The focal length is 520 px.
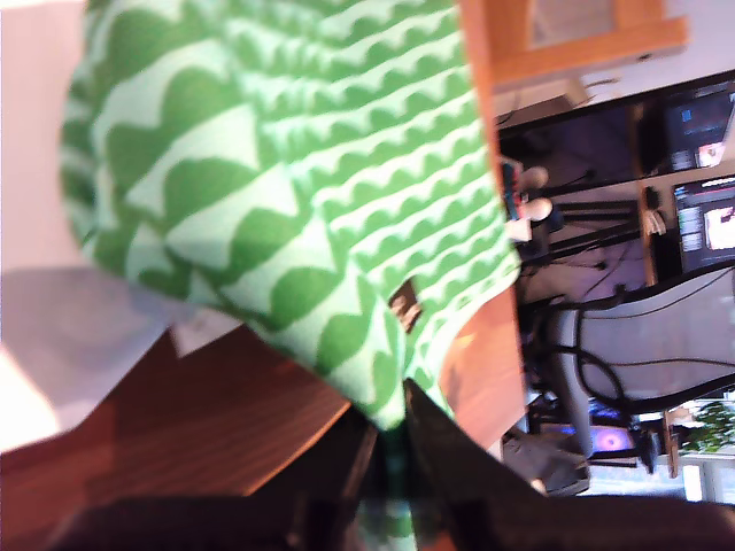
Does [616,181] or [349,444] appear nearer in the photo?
[349,444]

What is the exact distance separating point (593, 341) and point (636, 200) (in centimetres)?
127.4

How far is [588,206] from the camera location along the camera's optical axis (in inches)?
122.13

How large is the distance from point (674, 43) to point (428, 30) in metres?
0.408

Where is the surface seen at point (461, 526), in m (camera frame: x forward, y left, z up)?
(0.069, -0.011, -0.032)

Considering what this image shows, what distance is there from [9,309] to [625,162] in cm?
338.6

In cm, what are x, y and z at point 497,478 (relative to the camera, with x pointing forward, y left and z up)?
(8.3, -2.0, -3.1)

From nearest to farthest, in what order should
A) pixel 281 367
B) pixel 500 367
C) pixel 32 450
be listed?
1. pixel 32 450
2. pixel 281 367
3. pixel 500 367

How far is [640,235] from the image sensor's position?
3064mm

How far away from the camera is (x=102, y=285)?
14.2cm

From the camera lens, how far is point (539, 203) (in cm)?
197.5

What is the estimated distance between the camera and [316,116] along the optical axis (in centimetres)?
20.1

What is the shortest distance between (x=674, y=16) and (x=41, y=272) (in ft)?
2.043

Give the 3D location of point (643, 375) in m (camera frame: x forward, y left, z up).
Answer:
(2.053, -1.055, -0.369)

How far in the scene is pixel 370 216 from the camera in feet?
0.730

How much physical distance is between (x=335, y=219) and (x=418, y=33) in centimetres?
10.4

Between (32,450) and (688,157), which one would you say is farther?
(688,157)

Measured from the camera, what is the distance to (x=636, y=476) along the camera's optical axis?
292.5 cm

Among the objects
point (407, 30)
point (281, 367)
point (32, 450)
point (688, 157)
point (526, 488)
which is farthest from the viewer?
point (688, 157)

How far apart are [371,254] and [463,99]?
0.312 feet

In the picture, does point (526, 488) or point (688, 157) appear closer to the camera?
point (526, 488)

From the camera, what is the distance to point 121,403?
0.472 feet

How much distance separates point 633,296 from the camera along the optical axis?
2124mm
